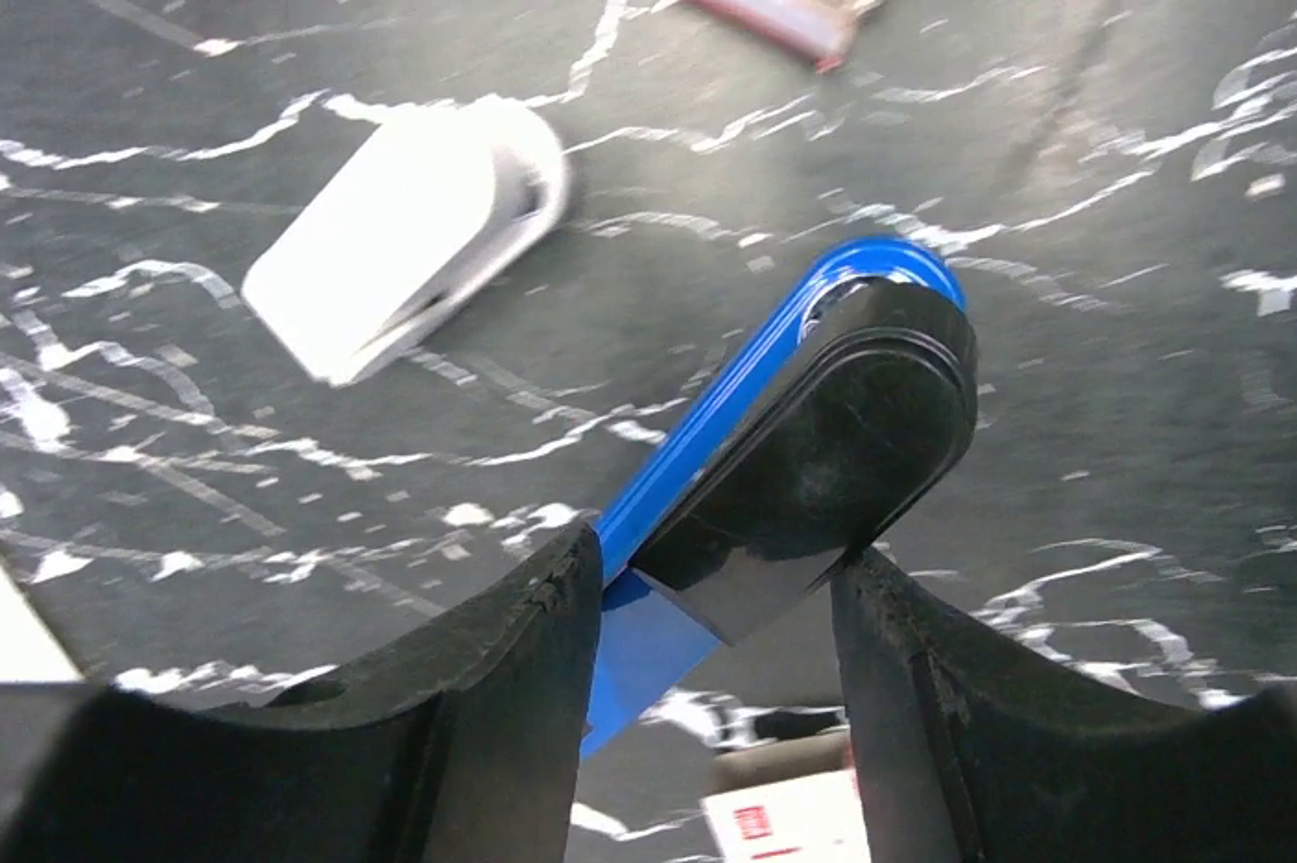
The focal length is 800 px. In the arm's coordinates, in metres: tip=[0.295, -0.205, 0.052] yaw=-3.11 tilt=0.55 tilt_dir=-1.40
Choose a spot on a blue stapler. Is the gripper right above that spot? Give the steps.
Blue stapler: at (827, 395)
Going straight down, the gripper lands at: (714, 545)
Offset right in the image ~ 0.019 m
Offset up in the image ~ 0.035 m
Image right, in the arm's axes = (cos(yaw), sin(yaw)) = (cos(-3.11), sin(-3.11)) = (-1.000, -0.032)
Image up, in the arm's axes = (-sin(yaw), cos(yaw)) = (0.032, -1.000)
Move = offset right * image right + offset up * image up = 0.019 * (-1.000, -0.032) + 0.035 * (0.032, -1.000) = (-0.018, -0.036) m
Target = tip + move = (0.295, -0.205) + (-0.018, -0.036) = (0.277, -0.241) m
Length of the move = sqrt((-0.018)**2 + (-0.036)**2) = 0.040 m
Lined up (within 0.02 m)? 0.040 >= 0.02, so no
